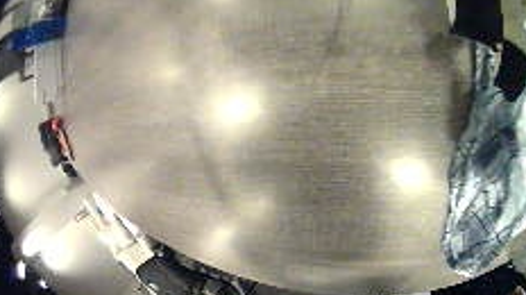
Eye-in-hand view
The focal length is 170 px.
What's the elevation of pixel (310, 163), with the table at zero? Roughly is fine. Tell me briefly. Its height is 0 in.
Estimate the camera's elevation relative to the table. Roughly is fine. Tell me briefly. It's 4 in up.
